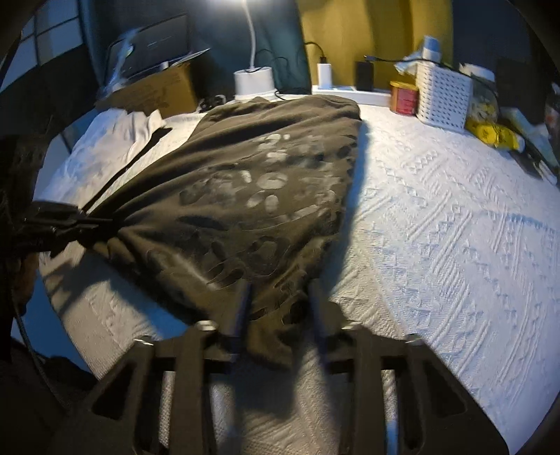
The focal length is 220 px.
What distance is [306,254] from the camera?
0.13 meters

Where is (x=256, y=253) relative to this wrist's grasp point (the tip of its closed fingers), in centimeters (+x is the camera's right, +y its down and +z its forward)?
(-1.3, -2.1, 0.1)

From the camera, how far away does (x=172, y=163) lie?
0.619 feet

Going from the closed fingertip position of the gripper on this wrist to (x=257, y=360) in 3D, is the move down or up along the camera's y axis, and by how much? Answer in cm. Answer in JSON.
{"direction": "down", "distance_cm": 3.3}

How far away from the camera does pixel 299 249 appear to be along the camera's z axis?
0.425 ft

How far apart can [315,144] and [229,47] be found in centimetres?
44.0

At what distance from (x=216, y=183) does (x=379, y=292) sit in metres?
0.14

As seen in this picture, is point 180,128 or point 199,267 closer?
point 199,267

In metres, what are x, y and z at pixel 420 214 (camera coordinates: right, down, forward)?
(0.121, -0.012, 0.154)

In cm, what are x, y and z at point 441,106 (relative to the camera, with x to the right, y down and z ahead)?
(28.7, -21.2, 24.9)

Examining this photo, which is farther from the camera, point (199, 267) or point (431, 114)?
point (431, 114)

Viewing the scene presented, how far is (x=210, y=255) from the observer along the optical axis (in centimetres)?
13.4

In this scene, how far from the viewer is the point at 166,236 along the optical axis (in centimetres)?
14.3

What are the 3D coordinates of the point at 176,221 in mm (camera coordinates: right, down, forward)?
(-74, -5, 147)

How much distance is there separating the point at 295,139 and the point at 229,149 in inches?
2.58

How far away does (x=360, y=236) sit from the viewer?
0.15 metres

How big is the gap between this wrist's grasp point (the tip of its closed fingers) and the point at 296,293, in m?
0.02

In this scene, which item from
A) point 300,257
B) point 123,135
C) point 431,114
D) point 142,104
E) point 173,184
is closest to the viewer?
point 300,257

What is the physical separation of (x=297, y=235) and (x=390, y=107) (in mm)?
380

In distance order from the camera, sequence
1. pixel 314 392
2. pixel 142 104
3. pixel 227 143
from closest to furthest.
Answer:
1. pixel 314 392
2. pixel 227 143
3. pixel 142 104

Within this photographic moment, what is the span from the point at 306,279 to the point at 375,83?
0.49 meters

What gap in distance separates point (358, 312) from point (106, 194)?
0.35 meters

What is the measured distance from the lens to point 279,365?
0.315 feet

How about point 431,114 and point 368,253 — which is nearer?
point 368,253

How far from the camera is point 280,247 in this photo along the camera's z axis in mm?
130

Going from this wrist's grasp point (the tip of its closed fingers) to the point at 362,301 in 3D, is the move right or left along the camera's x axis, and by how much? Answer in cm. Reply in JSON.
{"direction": "right", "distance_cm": 5.0}

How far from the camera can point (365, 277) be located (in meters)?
0.13
